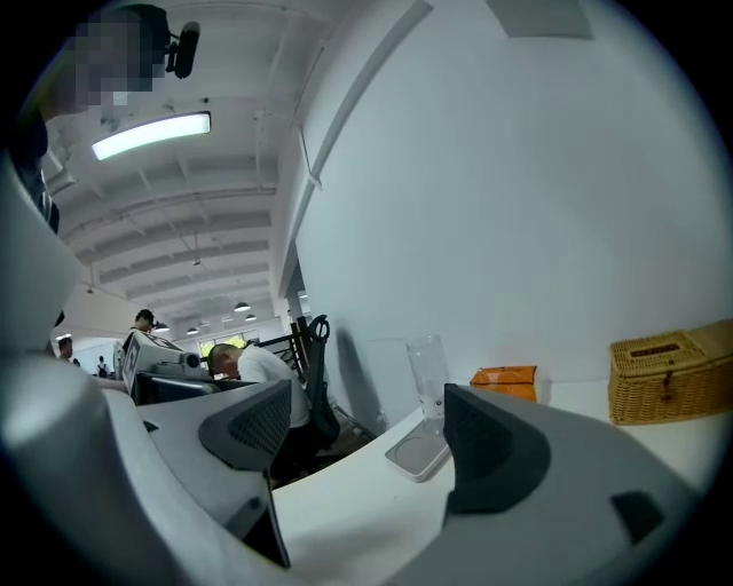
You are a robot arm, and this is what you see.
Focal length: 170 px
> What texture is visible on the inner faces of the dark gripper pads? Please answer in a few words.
A fine, raised grid-like texture
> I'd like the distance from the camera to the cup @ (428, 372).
0.28m.
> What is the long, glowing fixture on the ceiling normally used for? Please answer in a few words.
Lighting the room
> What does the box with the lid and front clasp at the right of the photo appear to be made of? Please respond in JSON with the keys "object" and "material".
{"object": "box with lid and clasp", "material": "woven wicker"}
